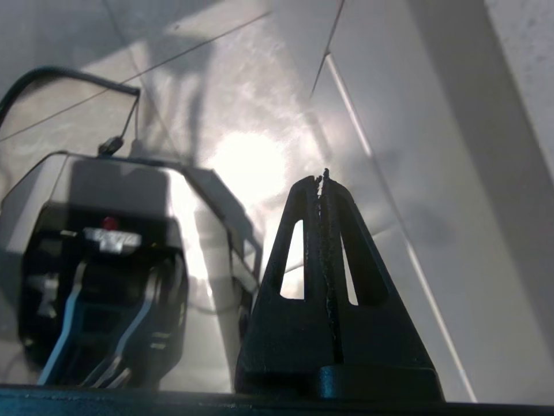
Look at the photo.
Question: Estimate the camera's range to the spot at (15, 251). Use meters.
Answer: About 0.722 m

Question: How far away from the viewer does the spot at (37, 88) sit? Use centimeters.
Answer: About 93.3 cm

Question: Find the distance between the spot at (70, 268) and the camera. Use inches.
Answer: About 30.4 in

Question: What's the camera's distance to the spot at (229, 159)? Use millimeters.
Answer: About 943 mm

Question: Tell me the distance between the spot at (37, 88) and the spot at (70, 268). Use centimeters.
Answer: About 48.7 cm

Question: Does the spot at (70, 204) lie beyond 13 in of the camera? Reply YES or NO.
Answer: YES

